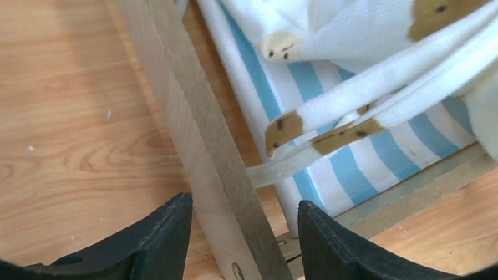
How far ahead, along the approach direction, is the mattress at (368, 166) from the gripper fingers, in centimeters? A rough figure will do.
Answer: About 6 centimeters.
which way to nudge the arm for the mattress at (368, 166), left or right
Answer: Right.
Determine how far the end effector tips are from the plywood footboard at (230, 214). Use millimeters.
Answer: About 10 millimeters.
